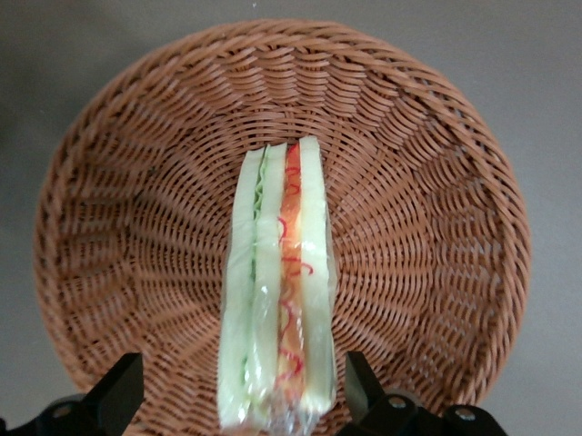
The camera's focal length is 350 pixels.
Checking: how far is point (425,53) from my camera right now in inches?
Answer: 9.3in.
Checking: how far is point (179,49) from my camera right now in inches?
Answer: 7.1in.
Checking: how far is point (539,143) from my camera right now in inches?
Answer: 9.7in.
